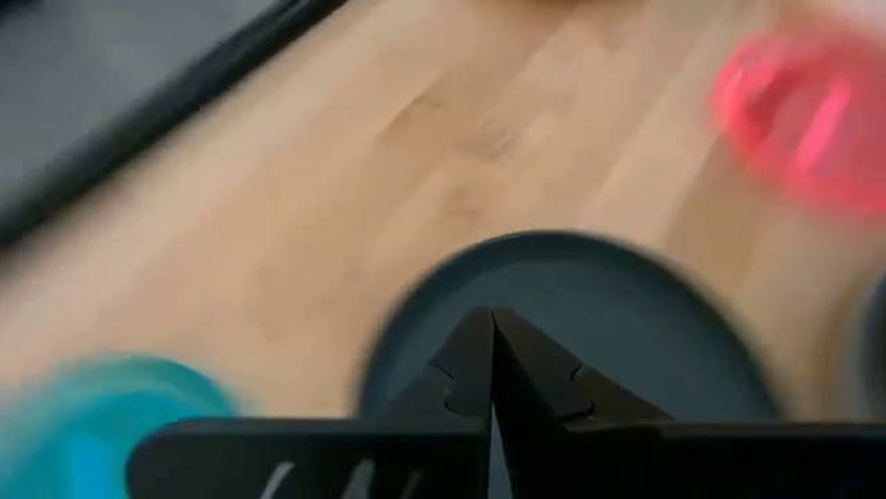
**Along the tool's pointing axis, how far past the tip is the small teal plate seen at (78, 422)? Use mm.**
78

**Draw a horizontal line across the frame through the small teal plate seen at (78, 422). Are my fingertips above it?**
yes

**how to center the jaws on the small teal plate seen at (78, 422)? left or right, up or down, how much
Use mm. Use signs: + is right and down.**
-190, +95

